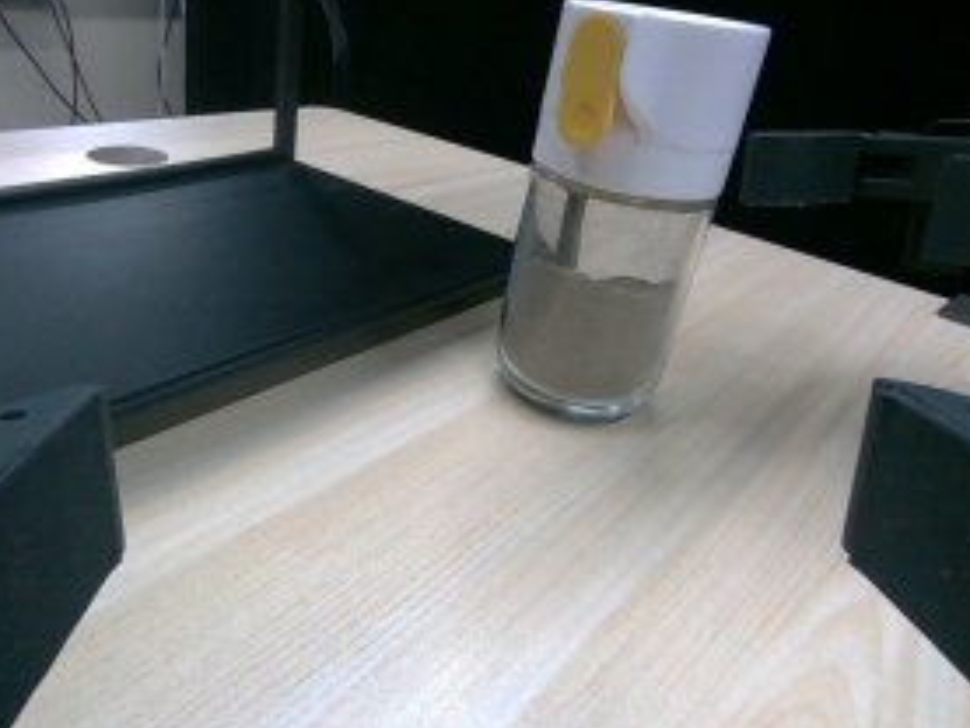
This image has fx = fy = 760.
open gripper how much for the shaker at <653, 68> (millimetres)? 54 millimetres wide.
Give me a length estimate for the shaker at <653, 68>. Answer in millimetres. I'd put the shaker at <653, 68> at 126 millimetres.
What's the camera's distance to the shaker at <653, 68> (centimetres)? 19.3 centimetres from the camera.
